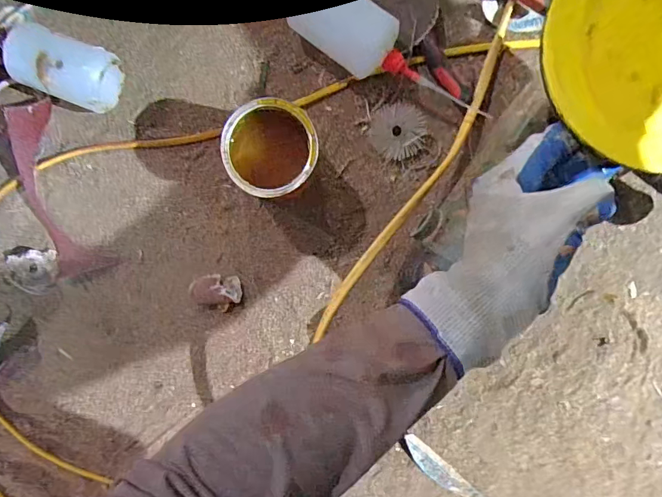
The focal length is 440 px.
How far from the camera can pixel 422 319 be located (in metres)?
0.254

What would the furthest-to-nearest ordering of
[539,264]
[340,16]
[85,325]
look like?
1. [85,325]
2. [340,16]
3. [539,264]

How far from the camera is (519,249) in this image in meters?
0.254

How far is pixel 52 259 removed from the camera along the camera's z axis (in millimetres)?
402

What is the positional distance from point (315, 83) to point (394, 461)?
36.0cm

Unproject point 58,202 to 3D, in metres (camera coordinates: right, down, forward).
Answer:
(-0.263, -0.044, 0.401)

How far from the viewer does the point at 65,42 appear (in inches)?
14.05

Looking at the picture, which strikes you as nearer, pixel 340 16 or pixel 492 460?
pixel 340 16

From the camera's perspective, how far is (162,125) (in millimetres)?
405

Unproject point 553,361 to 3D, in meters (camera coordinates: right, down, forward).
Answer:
(0.199, 0.102, 0.419)

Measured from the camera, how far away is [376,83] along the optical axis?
0.405 m

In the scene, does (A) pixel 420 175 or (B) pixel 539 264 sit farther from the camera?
(A) pixel 420 175

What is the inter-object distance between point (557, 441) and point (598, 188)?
26.7cm

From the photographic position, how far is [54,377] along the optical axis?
1.341 ft

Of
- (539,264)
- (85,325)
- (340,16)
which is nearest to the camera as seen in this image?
(539,264)

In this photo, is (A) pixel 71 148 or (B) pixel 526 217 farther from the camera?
(A) pixel 71 148

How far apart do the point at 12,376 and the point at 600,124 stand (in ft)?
1.675

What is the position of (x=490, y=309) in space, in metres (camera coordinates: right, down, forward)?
(0.087, 0.033, 0.253)

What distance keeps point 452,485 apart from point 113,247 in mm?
389

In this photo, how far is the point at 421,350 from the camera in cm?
24.8

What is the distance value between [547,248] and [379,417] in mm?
129

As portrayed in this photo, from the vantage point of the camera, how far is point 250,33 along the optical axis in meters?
0.404

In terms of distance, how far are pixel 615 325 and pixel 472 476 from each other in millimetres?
188
